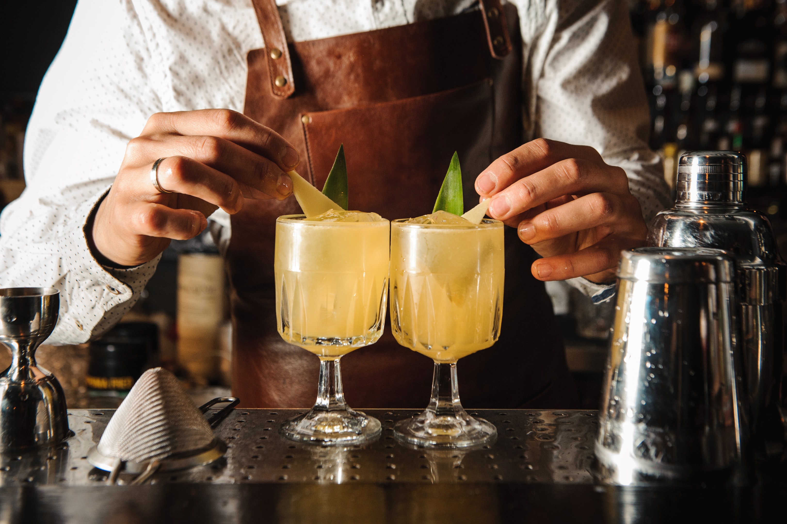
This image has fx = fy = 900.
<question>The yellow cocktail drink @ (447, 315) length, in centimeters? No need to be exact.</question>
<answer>15 centimeters</answer>
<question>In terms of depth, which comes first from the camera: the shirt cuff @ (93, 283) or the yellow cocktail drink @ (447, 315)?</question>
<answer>the yellow cocktail drink</answer>
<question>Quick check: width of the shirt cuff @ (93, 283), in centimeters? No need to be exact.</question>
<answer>7 centimeters</answer>
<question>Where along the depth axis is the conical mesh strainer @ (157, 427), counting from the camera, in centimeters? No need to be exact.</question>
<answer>50 centimeters</answer>
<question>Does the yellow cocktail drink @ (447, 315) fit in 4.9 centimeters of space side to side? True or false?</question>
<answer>false</answer>
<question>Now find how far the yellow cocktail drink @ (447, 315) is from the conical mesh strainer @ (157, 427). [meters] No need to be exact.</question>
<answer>0.19 meters</answer>
